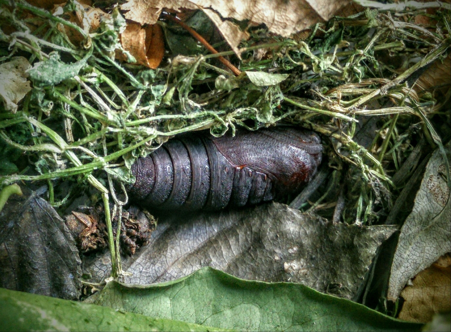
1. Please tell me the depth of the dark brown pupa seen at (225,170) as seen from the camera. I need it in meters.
0.168
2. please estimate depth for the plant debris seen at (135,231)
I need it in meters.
0.160
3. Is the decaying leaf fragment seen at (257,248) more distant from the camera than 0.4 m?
no
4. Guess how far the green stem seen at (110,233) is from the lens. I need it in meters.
0.152
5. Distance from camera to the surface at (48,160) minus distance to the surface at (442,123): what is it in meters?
-0.036
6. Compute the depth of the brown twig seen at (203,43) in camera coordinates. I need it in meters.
0.153
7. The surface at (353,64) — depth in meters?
0.161
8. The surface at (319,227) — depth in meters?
0.170
